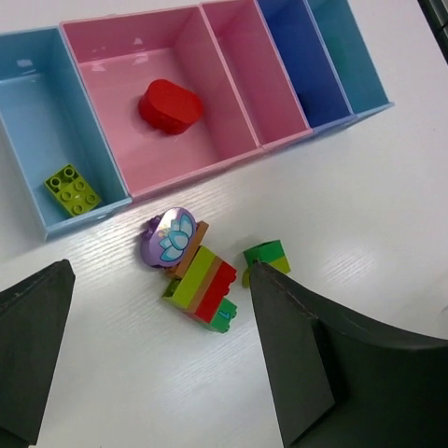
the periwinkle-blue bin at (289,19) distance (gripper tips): 44 cm
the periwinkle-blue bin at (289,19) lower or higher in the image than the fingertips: higher
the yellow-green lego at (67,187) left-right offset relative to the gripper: left by 9 cm
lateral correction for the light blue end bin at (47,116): left by 12 cm
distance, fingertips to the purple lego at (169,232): 21 cm
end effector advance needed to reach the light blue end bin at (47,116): 24 cm
